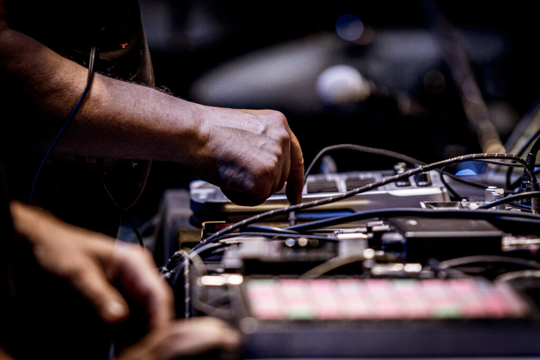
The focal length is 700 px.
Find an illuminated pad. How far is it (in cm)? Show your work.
Pixel: (382, 300)
Endpoints: (248, 298), (529, 307)
Apparent size = √((529 - 248)² + (307 - 298)²) = 281 px
True size ≈ 24.0 cm
Distance from the camera = focal length × true size / apparent size = 700 × 24.0 / 281 = 59.8 cm
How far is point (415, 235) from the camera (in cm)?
80.4
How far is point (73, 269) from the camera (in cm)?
59.1
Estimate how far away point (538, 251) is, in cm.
81.7
